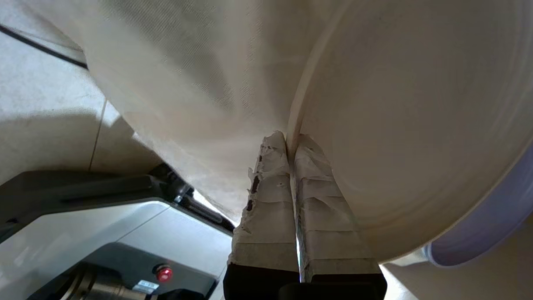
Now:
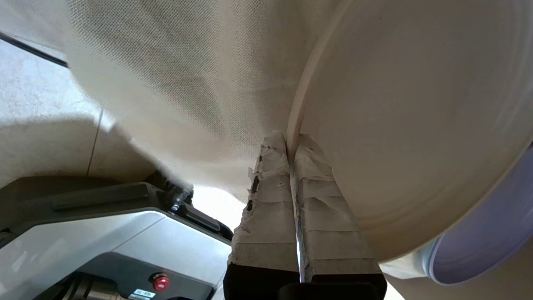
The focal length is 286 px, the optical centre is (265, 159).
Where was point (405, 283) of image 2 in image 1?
[404, 269]
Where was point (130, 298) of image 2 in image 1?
[134, 289]
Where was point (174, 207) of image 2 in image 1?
[177, 199]
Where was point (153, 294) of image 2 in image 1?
[156, 285]
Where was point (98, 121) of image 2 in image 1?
[100, 116]
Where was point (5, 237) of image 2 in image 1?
[12, 227]
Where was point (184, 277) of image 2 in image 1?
[187, 269]
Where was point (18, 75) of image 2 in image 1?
[22, 70]
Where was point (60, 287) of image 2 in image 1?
[65, 278]
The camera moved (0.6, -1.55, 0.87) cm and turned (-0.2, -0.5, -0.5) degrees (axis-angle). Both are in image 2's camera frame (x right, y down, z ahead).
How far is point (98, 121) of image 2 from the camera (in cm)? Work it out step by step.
Same point in image 1: (100, 116)
Lens distortion: small
With the camera's turn undone = (100, 116) rotated by (0.2, 0.5, 0.5) degrees = (104, 114)
Disparity in y = 114 - 121 = -7 px, too small to triangulate
Depth ≈ 55.0 cm
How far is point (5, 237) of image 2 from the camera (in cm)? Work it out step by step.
Same point in image 1: (12, 227)
Lens distortion: small
With the camera's turn undone = (12, 227) rotated by (0.2, 0.5, 0.5) degrees = (16, 223)
Disparity in y = 223 - 237 = -14 px
Pixels from centre = 223 - 159 = 64 px
Depth = (focal length * move down - pixels from centre * move ahead) / disparity = (286 * (-1.55) - 64 * 0.87) / (-14) = (-443.3 - 55.68) / (-14) = -498.98 / (-14) = 35.6 cm
